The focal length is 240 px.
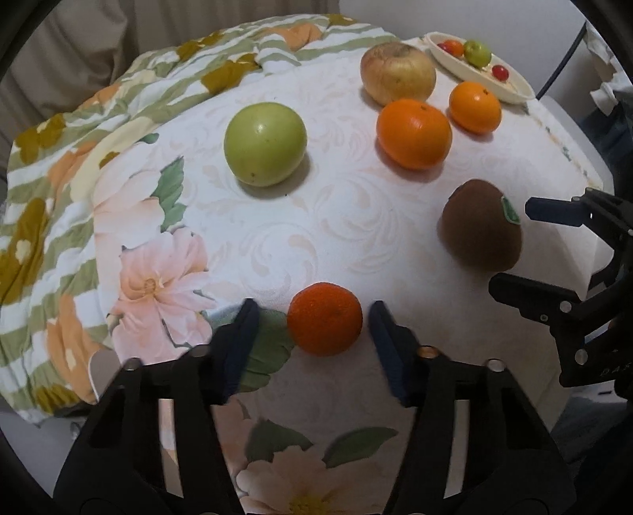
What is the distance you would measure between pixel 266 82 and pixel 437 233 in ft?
0.746

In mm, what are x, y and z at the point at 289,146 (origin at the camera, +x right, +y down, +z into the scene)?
(-15, -56, 134)

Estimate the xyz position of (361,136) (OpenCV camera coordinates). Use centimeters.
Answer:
(3.8, -8.7, 18.3)

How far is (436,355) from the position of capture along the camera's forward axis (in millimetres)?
70

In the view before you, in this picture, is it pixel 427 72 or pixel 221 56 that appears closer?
pixel 427 72

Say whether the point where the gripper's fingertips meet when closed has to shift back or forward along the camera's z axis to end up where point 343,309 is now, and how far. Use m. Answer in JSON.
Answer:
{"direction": "back", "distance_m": 0.027}

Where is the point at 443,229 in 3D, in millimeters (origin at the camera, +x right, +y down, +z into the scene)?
(87, -9, 149)

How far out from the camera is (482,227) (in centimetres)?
11.2

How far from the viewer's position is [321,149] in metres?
0.176

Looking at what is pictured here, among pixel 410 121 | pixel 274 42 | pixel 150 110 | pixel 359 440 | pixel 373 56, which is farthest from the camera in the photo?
pixel 274 42

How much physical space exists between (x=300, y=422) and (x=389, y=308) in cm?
8.2

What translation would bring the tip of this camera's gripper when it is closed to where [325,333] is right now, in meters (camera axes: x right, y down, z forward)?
(0.005, 0.004, -0.031)

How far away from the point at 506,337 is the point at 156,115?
720 mm

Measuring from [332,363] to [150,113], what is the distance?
655mm

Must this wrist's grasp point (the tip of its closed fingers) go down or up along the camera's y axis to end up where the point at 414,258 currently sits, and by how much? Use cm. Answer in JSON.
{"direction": "up", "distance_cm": 2.5}

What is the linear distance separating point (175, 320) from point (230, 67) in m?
0.654

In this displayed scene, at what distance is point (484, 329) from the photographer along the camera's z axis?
122mm

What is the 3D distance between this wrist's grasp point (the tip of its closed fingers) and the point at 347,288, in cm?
2.2

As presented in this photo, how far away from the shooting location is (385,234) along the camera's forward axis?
5.83 inches

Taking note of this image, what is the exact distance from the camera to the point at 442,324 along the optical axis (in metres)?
0.125

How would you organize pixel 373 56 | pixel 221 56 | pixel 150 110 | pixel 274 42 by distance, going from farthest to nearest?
pixel 221 56 → pixel 274 42 → pixel 150 110 → pixel 373 56

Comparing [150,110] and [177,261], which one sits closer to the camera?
[177,261]

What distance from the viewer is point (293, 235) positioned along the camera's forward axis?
0.486ft

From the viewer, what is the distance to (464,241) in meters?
0.123

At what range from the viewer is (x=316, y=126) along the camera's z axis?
0.187 m

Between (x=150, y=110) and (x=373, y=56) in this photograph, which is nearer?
(x=373, y=56)

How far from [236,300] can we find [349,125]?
0.531 ft
